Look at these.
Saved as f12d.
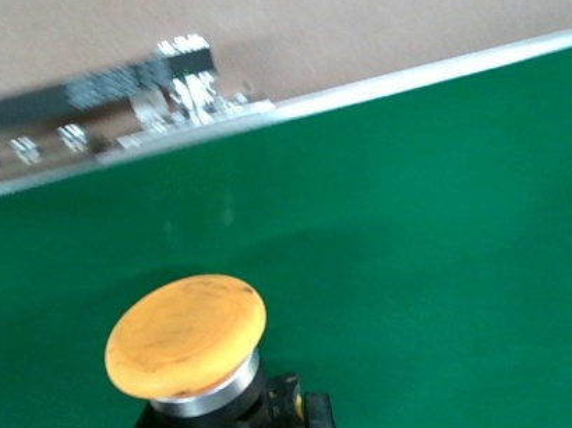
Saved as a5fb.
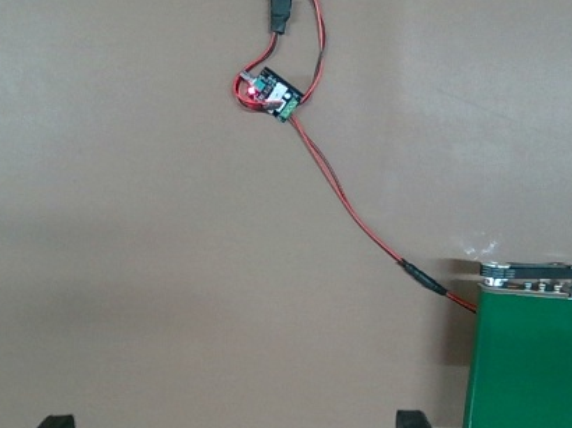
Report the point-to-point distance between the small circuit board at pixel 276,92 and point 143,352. 31.2 cm
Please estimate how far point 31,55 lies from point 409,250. 44.2 cm
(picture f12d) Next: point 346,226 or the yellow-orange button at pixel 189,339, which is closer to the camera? the yellow-orange button at pixel 189,339
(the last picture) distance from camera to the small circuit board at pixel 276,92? 54.5 cm
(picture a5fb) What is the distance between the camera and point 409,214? 57.3 cm
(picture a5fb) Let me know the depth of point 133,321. 58.0 cm
